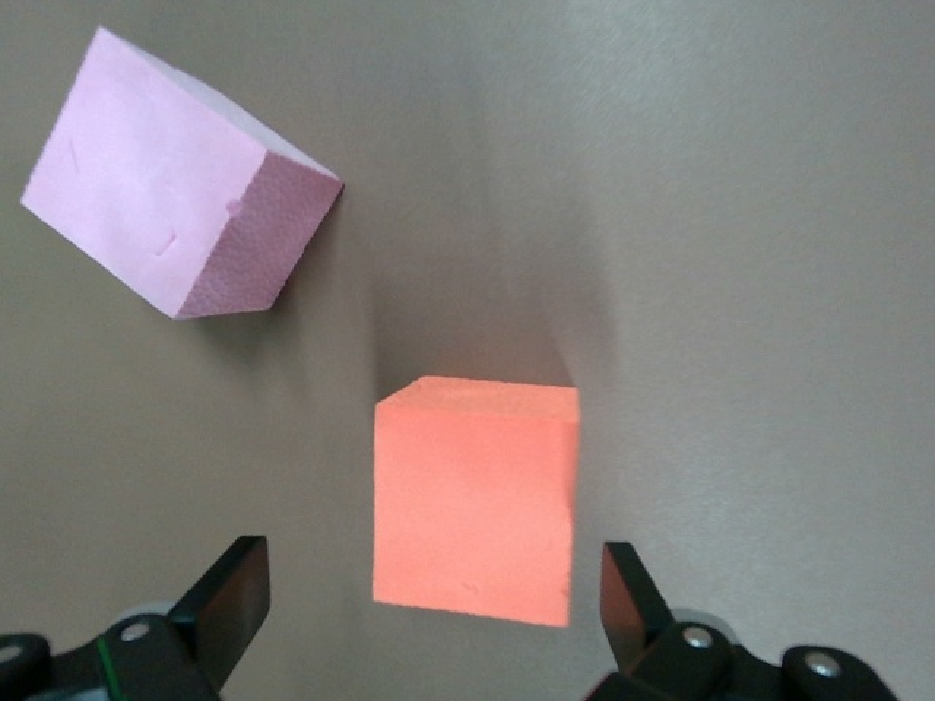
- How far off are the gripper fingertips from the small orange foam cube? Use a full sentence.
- The distance separating the small orange foam cube from the fingertips is 3.6 centimeters.
